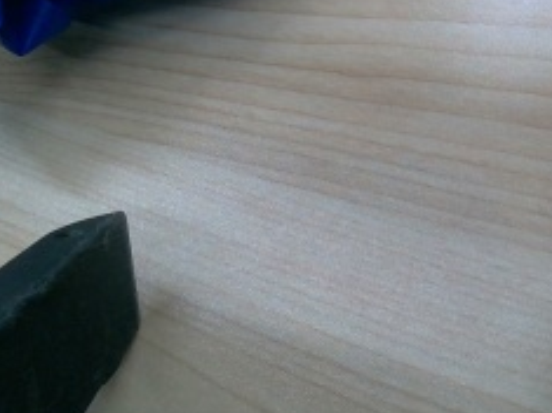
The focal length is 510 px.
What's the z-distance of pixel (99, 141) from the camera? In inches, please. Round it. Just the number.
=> 5
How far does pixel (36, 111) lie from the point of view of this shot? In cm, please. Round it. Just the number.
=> 13
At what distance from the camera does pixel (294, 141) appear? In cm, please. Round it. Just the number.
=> 12
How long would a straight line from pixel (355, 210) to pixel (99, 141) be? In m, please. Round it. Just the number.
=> 0.06
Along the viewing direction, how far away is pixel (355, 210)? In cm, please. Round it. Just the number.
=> 11
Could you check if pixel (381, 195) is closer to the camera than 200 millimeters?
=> yes
